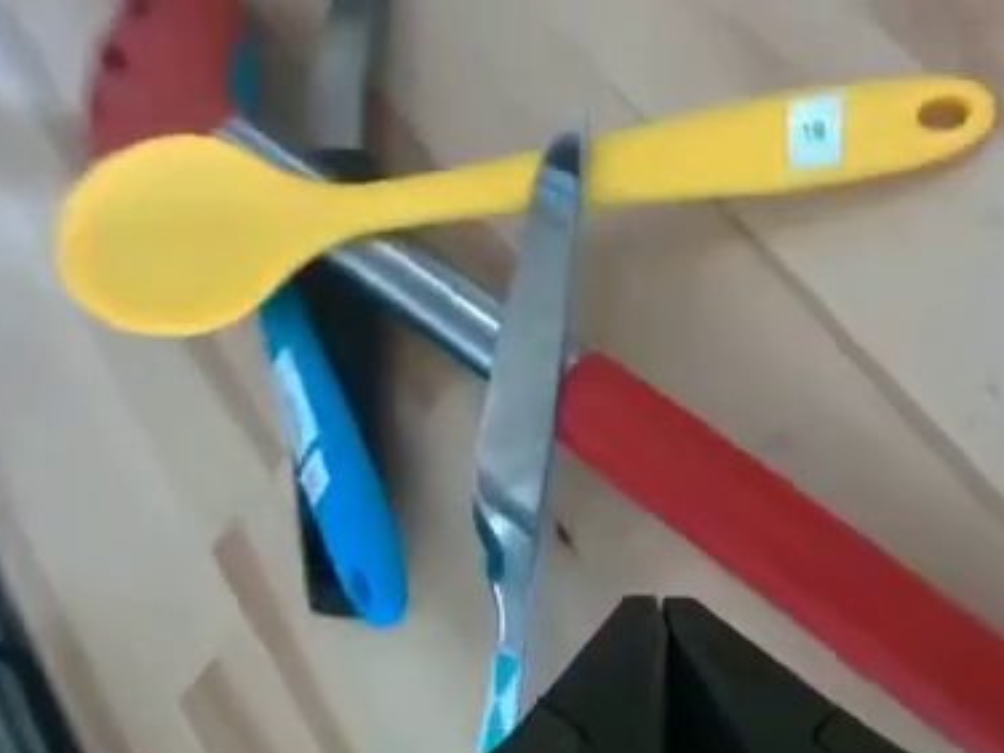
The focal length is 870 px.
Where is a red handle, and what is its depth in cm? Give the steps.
Position in the image: (903, 636)
Opposite edges: (828, 645), (890, 559)
Apparent size = sqrt((890 - 828)^2 + (645 - 559)^2) = 106 px
Physical size: about 2.0 cm
Depth = focal length * physical size / apparent size = 870 * 2.0 / 106 = 16.4 cm
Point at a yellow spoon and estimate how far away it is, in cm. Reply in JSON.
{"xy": [190, 225], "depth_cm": 19.3}
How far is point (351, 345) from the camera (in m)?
0.213
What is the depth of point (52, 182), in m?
0.304
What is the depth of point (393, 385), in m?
0.229
